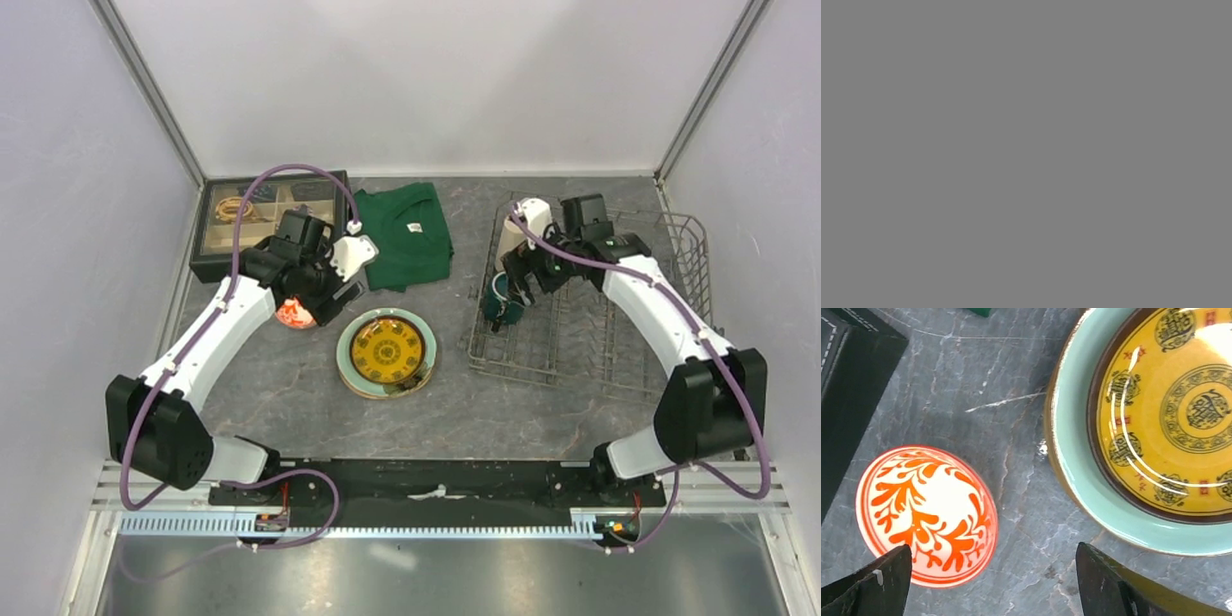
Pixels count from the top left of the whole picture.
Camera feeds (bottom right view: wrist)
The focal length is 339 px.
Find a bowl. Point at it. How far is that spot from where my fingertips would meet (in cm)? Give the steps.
Where the fingertips would meet: pixel (993, 551), depth ≈ 14.9 cm
Bowl: pixel (928, 516), depth ≈ 30.1 cm
Ahead = object depth − fingertip depth = 30.1 − 14.9 = 15.2 cm
Right of the fingertips ≈ -6.0 cm
Down from the fingertips ≈ -1.2 cm
Straight-line distance = √(ahead² + right² + down²) = √(15.2² + (-6.0)² + (-1.2)²) = 16.4 cm
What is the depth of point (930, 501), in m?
0.298
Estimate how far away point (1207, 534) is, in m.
0.229
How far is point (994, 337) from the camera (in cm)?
25.2
